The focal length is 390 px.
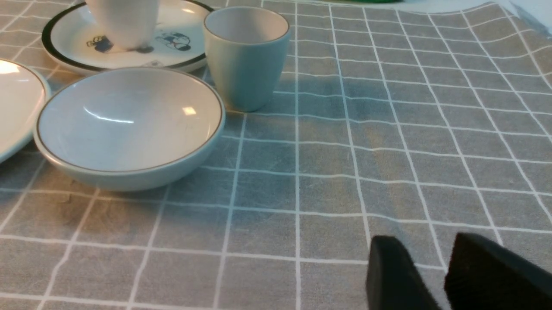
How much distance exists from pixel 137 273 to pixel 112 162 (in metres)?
0.103

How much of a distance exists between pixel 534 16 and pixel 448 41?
0.633 feet

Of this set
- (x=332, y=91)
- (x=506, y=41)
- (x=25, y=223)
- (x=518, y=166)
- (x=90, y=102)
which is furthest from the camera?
(x=506, y=41)

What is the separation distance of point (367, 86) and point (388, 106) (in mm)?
39

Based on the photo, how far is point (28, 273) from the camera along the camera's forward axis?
23.6 cm

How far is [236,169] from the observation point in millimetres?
314

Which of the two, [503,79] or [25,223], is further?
[503,79]

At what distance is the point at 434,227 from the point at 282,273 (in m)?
0.119

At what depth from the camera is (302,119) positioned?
36.7cm

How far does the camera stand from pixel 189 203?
0.934 feet

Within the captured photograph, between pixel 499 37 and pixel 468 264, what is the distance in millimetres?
514

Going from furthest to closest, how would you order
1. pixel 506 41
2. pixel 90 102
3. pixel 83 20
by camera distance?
pixel 506 41 → pixel 83 20 → pixel 90 102

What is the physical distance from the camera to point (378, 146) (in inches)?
13.75

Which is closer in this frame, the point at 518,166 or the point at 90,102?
the point at 90,102

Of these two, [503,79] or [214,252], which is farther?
[503,79]

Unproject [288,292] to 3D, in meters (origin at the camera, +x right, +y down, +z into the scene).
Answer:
(0.003, 0.080, 0.241)

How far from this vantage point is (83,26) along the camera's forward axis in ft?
1.457

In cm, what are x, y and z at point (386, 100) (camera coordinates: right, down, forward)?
(10.5, -6.3, 40.3)

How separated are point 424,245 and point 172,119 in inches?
8.78

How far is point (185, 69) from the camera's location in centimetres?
38.4

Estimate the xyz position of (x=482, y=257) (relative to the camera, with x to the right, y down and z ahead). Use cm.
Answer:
(4.8, 2.3, 9.6)

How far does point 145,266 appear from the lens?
24.6 cm

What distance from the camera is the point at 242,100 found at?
360 mm
